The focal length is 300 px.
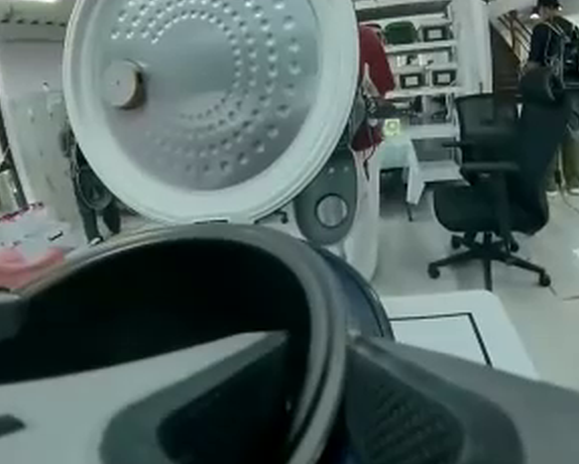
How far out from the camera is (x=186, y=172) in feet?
0.840

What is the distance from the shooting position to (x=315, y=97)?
0.208 m

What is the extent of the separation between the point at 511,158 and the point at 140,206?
5.216 feet

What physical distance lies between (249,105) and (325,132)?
0.065 meters

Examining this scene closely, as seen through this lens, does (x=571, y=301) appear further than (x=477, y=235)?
No

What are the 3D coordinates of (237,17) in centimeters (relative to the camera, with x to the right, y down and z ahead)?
(-4.3, -16.1, 19.7)

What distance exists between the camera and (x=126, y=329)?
183 mm

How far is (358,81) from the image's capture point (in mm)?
196

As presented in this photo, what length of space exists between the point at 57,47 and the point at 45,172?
180.3cm

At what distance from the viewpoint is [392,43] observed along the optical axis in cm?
243.2

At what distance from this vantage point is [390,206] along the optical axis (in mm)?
2664

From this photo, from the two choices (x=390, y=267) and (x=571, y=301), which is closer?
(x=571, y=301)

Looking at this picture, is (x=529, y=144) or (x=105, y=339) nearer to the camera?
(x=105, y=339)

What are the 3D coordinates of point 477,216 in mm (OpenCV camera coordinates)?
(915, -56, 1329)

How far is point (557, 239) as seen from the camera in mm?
1674

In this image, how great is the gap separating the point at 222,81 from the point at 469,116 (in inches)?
91.02

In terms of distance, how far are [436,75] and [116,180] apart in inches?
120.74

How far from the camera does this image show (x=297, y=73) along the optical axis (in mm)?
205

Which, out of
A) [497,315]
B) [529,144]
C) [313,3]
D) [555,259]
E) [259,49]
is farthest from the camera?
[555,259]

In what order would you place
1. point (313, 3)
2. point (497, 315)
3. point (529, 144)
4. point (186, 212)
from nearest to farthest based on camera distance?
point (313, 3)
point (186, 212)
point (497, 315)
point (529, 144)

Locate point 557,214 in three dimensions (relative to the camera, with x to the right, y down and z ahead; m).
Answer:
(2.141, -0.077, 1.921)

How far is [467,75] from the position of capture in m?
2.388

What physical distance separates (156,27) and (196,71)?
5.6 centimetres
